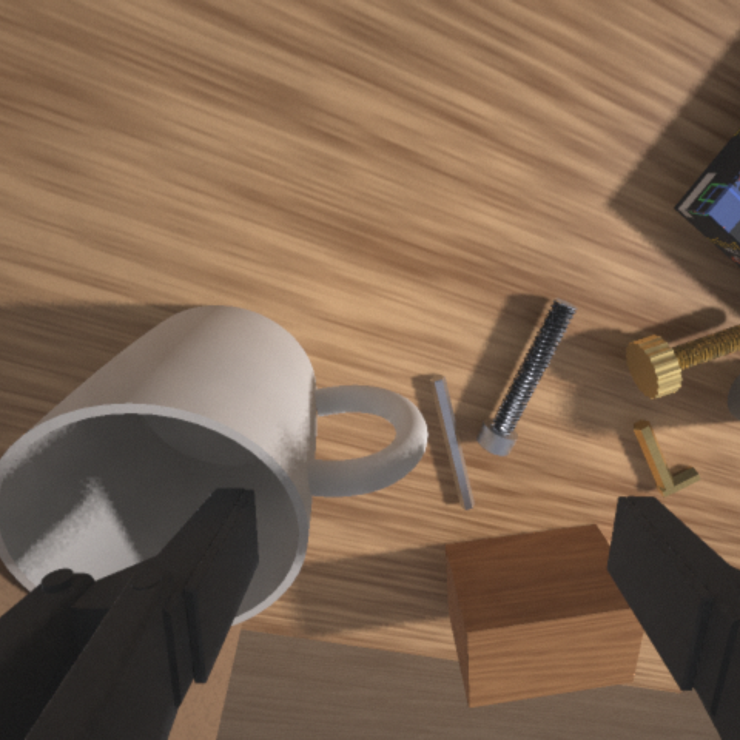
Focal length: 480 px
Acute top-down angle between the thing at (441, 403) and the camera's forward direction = 11°
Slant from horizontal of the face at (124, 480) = 88°
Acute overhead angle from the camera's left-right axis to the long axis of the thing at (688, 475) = 58°
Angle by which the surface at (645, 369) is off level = 90°
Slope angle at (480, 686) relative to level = 0°
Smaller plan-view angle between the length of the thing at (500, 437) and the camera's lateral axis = 71°
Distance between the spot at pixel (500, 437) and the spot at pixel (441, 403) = 2.7 centimetres
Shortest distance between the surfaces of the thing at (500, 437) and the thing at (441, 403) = 0.7 centimetres
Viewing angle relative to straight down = 25°
